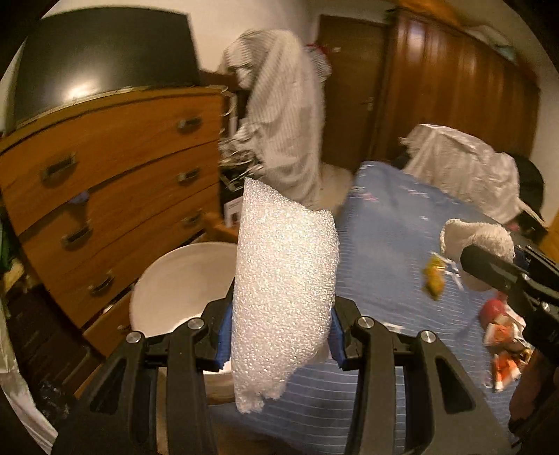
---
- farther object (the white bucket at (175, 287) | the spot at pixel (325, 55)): spot at pixel (325, 55)
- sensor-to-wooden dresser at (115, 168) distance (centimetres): 39.3
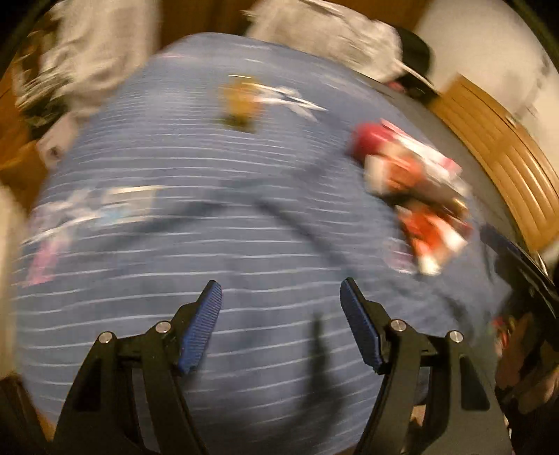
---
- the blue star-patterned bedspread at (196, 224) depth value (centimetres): 15.3
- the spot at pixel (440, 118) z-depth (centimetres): 120.6
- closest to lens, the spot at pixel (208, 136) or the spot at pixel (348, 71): spot at pixel (208, 136)
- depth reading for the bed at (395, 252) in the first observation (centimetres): 47.2
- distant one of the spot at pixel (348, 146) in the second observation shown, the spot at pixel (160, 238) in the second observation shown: spot at pixel (348, 146) in the second observation shown
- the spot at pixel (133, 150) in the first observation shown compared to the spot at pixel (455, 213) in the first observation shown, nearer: spot at pixel (133, 150) in the first observation shown
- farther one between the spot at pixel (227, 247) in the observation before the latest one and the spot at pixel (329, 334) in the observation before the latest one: spot at pixel (227, 247) in the observation before the latest one
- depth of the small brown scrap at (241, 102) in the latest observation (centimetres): 22.0
